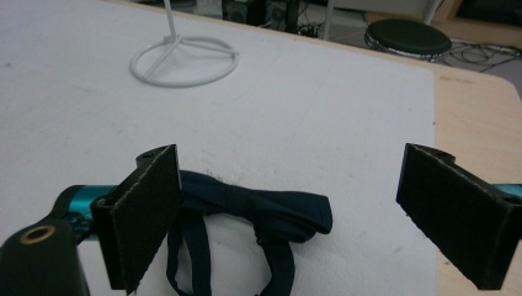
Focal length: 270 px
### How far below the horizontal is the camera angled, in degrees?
44°

